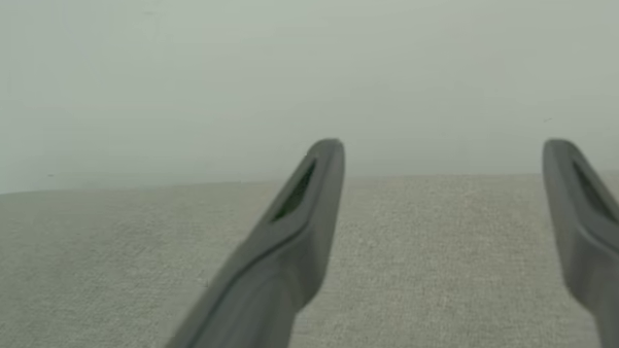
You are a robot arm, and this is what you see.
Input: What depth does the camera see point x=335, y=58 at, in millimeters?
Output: about 618 mm
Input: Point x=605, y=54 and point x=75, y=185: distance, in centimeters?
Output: about 79 cm
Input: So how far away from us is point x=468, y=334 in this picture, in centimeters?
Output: about 28 cm
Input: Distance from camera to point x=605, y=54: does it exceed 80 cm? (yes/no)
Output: no
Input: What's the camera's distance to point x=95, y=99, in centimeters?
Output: about 78 cm
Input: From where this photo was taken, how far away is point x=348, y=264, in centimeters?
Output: about 37 cm
